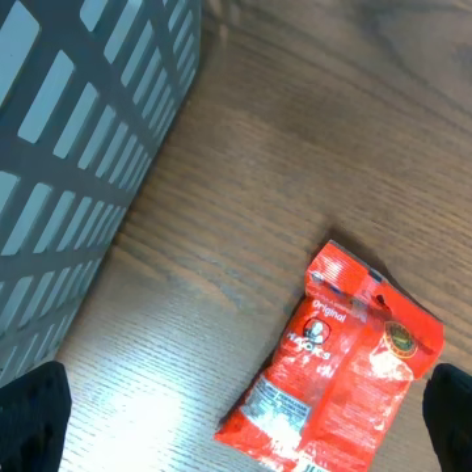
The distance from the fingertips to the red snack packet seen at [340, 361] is 0.21 m.
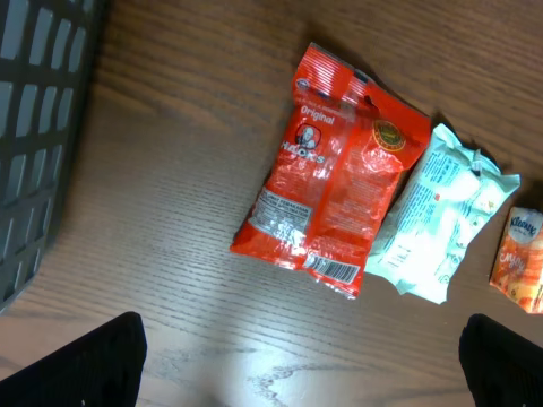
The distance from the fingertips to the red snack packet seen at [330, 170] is 0.18 m.
